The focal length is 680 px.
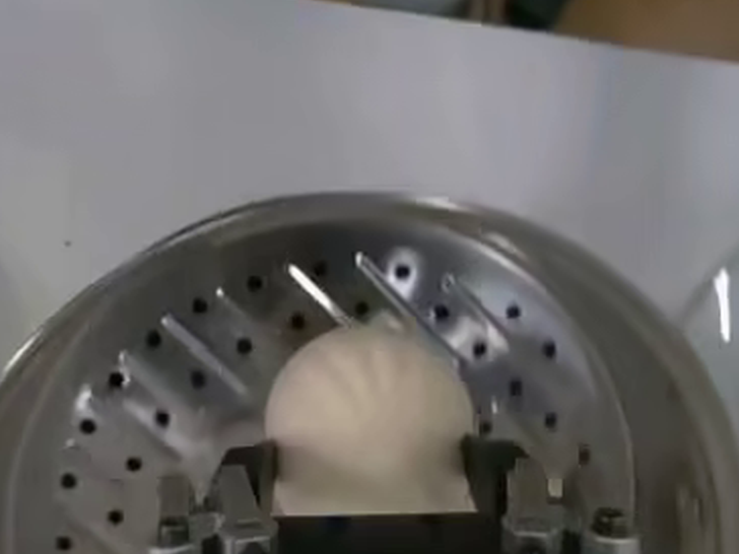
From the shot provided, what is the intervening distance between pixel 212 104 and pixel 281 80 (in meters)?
0.044

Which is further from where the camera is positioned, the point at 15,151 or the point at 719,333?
the point at 719,333

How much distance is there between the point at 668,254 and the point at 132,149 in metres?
0.362

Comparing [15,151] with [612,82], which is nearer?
[15,151]

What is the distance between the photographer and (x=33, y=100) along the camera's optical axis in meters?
0.390

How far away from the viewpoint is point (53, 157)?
1.296 feet

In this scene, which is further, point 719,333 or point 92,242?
point 719,333

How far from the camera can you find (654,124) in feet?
1.513

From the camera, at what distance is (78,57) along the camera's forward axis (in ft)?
1.288

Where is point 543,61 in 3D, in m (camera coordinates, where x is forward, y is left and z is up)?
(0.442, -0.112, 0.138)

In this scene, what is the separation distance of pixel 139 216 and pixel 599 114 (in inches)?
11.97

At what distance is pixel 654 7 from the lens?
1.246 metres

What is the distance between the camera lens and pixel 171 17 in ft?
1.312

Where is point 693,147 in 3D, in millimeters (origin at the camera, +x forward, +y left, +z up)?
(468, -222, 89)

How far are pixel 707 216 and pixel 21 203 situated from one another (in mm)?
449

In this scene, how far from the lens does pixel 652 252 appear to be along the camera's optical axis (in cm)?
47.0

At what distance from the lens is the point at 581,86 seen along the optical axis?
44.8cm

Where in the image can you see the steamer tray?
[139,445]
